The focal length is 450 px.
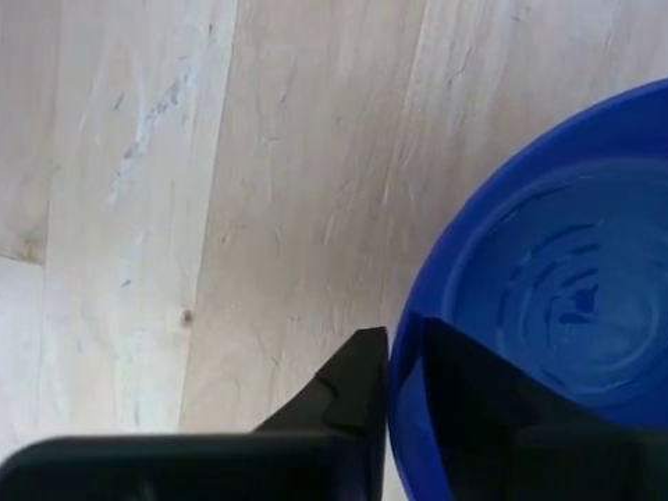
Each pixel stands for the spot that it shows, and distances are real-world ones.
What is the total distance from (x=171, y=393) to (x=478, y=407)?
0.10 metres

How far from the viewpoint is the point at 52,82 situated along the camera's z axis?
0.399 ft

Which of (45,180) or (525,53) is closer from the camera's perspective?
(525,53)

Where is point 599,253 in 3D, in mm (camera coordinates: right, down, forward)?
(68, 1, 111)

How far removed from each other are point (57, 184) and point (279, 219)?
62 millimetres

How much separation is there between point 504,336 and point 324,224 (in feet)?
0.18

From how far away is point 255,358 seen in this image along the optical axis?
13.6 centimetres

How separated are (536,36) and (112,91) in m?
0.11

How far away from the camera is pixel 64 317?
0.14 meters

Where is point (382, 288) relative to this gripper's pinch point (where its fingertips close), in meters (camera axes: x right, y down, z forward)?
(-0.002, -0.009, 0.018)

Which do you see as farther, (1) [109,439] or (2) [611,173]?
(2) [611,173]

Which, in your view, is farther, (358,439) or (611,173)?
(611,173)

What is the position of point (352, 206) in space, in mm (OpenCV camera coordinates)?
(5, -12, 120)

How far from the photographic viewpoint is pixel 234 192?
123 millimetres

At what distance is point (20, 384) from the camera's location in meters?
0.14

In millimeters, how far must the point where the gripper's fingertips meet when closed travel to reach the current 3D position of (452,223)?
30

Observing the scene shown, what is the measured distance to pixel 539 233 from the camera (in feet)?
0.36

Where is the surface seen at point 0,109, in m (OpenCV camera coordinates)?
(-0.089, -0.038, 0.125)

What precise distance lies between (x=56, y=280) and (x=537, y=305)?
0.447 ft

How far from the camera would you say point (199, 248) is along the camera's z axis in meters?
0.13

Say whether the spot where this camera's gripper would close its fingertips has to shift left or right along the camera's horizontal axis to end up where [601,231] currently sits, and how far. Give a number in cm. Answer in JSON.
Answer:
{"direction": "right", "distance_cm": 5.2}

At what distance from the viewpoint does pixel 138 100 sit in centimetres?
12.0

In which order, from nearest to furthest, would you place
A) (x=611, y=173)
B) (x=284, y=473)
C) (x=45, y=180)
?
1. (x=284, y=473)
2. (x=611, y=173)
3. (x=45, y=180)

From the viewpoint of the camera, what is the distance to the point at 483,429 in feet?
0.21

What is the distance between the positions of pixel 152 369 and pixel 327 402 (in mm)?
93

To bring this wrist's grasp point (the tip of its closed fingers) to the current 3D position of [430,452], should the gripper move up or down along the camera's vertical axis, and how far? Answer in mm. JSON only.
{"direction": "down", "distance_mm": 26}

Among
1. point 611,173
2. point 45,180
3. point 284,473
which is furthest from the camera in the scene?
point 45,180
